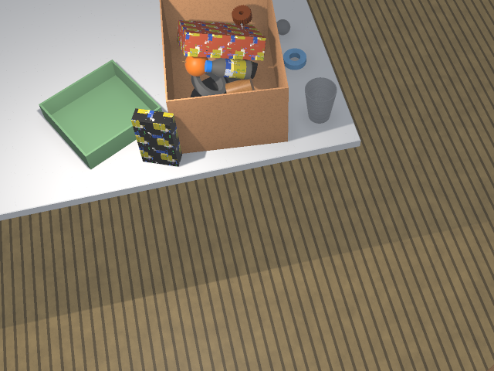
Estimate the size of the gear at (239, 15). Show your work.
Actual size ≈ 5.3 cm
Edges: (232, 18), (250, 12)
Size in pixels = √((250 − 232)² + (18 − 12)²) = 19 px
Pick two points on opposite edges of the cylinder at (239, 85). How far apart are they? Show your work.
Actual size ≈ 7.4 cm
Edges: (225, 88), (253, 83)
Size in pixels = √((253 − 225)² + (88 − 83)²) = 28 px
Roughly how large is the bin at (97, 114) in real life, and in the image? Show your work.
Actual size ≈ 25.6 cm
Edges: (63, 138), (140, 86)
Size in pixels = √((140 − 63)² + (138 − 86)²) = 93 px
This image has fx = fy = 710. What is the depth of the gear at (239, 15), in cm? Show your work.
Distance = focal length × actual size ÷ size in pixels = 710 × 5.3 ÷ 19 = 198.1 cm
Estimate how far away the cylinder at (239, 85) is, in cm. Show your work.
Distance = focal length × actual size ÷ size in pixels = 710 × 7.4 ÷ 28 = 187.6 cm
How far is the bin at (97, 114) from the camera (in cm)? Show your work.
Distance = focal length × actual size ÷ size in pixels = 710 × 25.6 ÷ 93 = 195.4 cm
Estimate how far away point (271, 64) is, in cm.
206.3
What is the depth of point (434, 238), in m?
2.46
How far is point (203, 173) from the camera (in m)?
1.88
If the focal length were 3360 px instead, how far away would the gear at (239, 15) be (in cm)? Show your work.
Distance = focal length × actual size ÷ size in pixels = 3360 × 5.3 ÷ 19 = 937.3 cm
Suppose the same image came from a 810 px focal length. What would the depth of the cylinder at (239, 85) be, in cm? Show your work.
Distance = focal length × actual size ÷ size in pixels = 810 × 7.4 ÷ 28 = 214.1 cm
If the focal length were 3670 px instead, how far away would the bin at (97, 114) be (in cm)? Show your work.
Distance = focal length × actual size ÷ size in pixels = 3670 × 25.6 ÷ 93 = 1010.2 cm
